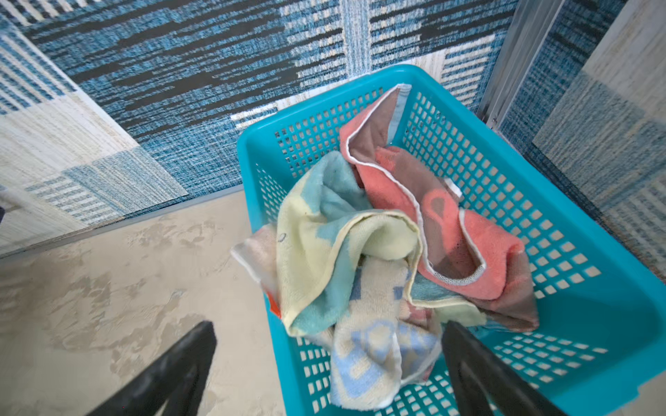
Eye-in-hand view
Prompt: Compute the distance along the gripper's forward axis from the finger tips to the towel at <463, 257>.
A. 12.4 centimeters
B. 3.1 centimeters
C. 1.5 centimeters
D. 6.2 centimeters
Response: A

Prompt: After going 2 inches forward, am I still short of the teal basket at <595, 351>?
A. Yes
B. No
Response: B

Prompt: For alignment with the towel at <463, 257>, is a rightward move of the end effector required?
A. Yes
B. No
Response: A

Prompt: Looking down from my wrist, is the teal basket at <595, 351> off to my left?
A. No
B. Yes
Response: A

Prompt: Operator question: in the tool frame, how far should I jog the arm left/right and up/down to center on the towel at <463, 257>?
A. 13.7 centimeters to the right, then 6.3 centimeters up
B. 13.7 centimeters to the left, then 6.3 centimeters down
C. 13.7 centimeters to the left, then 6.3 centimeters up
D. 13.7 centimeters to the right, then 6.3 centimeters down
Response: D

